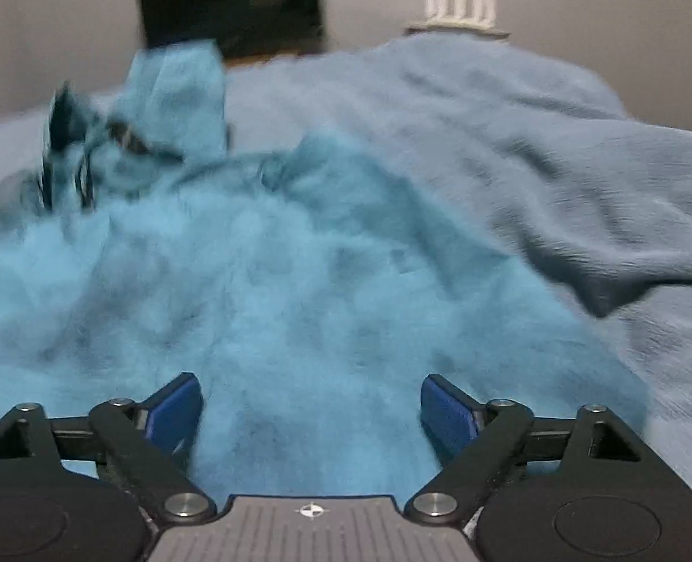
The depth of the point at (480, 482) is 0.06 m.
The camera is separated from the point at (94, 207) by 0.36 m.
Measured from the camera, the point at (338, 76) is 0.69 m away.
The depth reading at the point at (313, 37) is 1.48 m.
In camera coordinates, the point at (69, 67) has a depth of 1.63 m.
